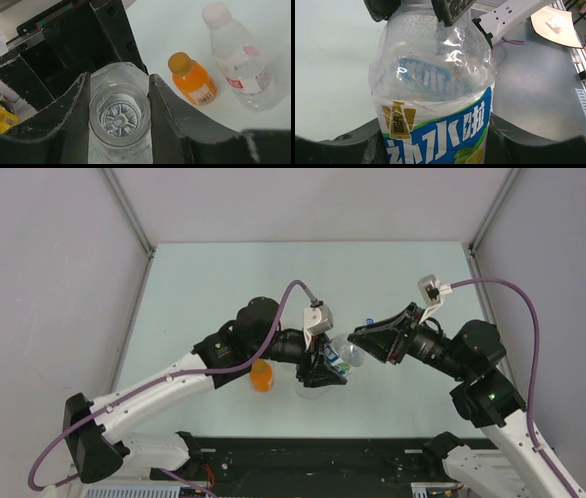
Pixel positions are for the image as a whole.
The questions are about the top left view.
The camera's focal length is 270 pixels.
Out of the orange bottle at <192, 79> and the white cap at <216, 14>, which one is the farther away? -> orange bottle
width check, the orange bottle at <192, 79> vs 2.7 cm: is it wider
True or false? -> true
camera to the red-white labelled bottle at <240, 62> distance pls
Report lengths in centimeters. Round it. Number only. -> 37
